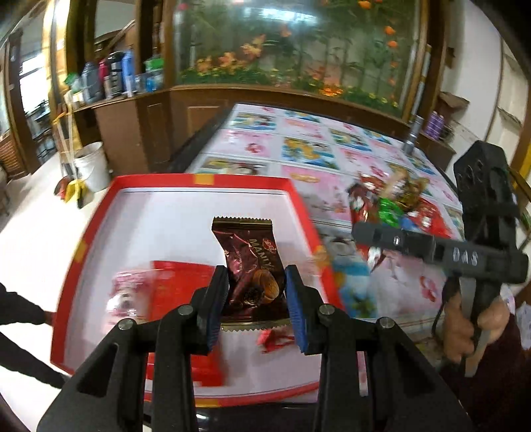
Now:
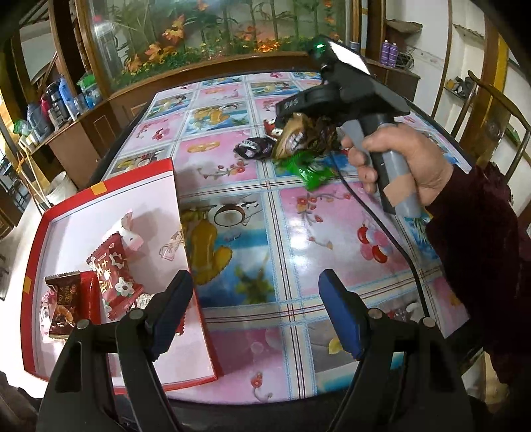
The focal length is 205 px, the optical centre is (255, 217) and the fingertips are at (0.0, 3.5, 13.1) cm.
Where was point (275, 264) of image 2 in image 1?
[375, 291]
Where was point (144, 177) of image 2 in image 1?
[259, 187]
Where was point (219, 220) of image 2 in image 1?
[332, 248]
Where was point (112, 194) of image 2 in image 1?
[217, 190]
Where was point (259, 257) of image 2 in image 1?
[365, 284]
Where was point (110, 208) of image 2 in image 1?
[215, 204]
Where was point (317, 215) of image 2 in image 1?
[397, 261]
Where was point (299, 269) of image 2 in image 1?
[389, 297]
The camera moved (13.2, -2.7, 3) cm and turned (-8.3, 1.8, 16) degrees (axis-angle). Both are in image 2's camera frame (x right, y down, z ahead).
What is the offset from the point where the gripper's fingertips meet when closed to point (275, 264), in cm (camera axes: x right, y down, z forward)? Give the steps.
Same point in image 1: (375, 291)
Lens distortion: too large to triangulate
Depth ~ 18.4 cm
Right of the camera = (x - centre x) * depth / focal length = (275 - 255) * 18.4 / 205 = 1.8 cm
Down from the camera = (y - centre y) * depth / focal length = (264 - 217) * 18.4 / 205 = 4.2 cm
Offset = (right, down, depth) - fingertips = (1.8, 4.2, 18.4) - (0.0, 3.5, 13.1) = (1.8, 0.7, 5.3) cm
Would the fingertips close on that exact spot? no
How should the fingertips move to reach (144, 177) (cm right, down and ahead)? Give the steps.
Same point in image 1: (259, 187)
Lens distortion: too large to triangulate
Depth ~ 25.7 cm
Right of the camera ~ -15.7 cm
Down from the camera ~ -5.6 cm
Offset = (right, down, depth) - fingertips = (-15.7, -5.6, 25.7) - (0.0, 3.5, 13.1) = (-15.7, -9.1, 12.6) cm
Would the fingertips close on that exact spot? no
